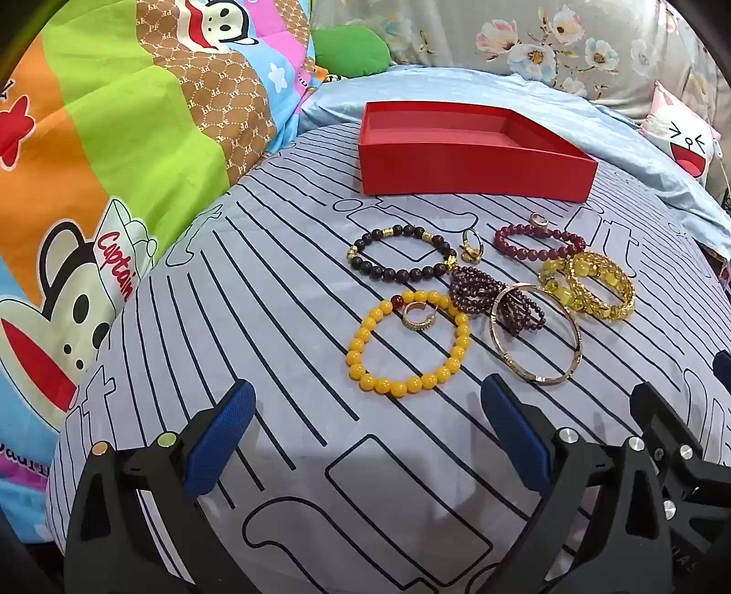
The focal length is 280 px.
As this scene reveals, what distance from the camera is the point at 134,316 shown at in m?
0.169

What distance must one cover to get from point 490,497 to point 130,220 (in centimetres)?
34.8

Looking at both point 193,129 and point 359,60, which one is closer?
point 193,129

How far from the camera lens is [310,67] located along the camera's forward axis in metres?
0.515

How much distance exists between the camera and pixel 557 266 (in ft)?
0.532

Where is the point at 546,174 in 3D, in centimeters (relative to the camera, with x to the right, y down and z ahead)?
(16.9, -11.4, 20.4)

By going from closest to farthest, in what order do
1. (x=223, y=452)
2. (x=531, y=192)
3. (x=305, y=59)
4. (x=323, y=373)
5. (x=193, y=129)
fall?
1. (x=223, y=452)
2. (x=323, y=373)
3. (x=531, y=192)
4. (x=193, y=129)
5. (x=305, y=59)

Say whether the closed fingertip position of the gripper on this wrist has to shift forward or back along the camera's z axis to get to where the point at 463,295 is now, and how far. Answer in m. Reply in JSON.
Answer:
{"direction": "forward", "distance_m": 0.021}

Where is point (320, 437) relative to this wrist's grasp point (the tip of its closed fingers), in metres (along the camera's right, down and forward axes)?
(-0.020, 0.028, -0.017)

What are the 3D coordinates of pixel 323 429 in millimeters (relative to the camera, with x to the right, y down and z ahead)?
(-19, 60, 116)

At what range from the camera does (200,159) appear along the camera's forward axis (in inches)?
10.17

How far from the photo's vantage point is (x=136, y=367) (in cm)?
13.9

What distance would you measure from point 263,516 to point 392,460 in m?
0.063

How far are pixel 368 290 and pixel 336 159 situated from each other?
22.0 centimetres

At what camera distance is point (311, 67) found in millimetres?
523

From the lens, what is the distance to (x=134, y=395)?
125 mm

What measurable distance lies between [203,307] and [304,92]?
1.745 feet

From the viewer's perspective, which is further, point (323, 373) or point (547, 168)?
point (547, 168)

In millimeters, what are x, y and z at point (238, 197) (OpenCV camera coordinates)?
(-137, -108, 268)

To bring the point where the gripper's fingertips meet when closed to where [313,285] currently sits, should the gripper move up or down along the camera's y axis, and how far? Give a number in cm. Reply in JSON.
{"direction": "up", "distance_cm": 4.2}

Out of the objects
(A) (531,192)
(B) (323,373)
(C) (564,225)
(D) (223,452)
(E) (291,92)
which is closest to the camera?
(D) (223,452)

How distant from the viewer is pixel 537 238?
189 millimetres

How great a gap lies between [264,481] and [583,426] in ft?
0.505

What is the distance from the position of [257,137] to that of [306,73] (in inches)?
12.78

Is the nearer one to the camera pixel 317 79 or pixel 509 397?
pixel 509 397

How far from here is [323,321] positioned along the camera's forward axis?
157 millimetres

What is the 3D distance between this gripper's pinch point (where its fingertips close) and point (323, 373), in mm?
22
